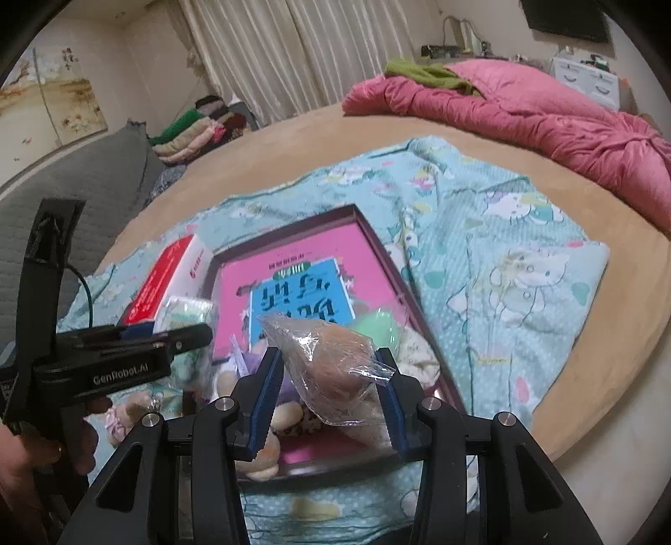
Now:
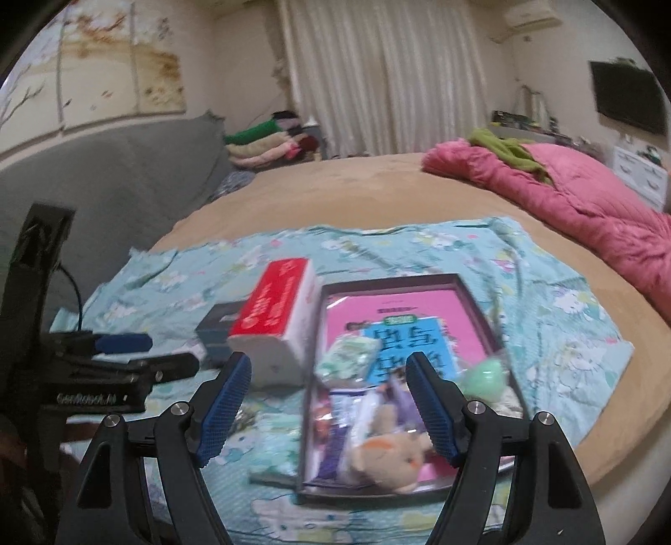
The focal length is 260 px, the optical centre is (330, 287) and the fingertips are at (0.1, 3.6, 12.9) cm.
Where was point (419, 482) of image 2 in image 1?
[289, 464]
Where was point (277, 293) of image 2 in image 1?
[159, 277]
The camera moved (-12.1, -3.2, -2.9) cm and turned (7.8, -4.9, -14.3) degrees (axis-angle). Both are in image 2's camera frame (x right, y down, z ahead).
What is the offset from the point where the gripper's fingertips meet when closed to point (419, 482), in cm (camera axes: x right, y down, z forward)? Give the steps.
In image 1: (289, 464)
Lens distortion: too large to triangulate
Depth: about 17.8 cm
Right of the camera: about 8.2 cm
Down from the camera: about 18.0 cm
Offset = (right, down, depth) - fingertips = (8.2, 18.0, 17.8) - (0.1, 3.6, 12.9) = (8.1, 14.4, 4.9) cm
Would closing now pinch that exact spot? no
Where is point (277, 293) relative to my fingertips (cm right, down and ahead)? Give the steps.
In image 1: (159, 277)
Lens distortion: too large to triangulate
Depth: about 32.5 cm
Right of the camera = (x - centre x) * depth / focal length = (277 - 330) * 32.5 / 260 = -6.6 cm
Down from the camera = (y - centre y) * depth / focal length = (293 - 287) * 32.5 / 260 = 0.8 cm
Offset = (right, down, depth) - fingertips = (-6.6, 0.8, 32.5) - (0.1, 3.6, 12.9) = (-6.7, -2.8, 19.6) cm
Would closing now pinch that exact spot? no
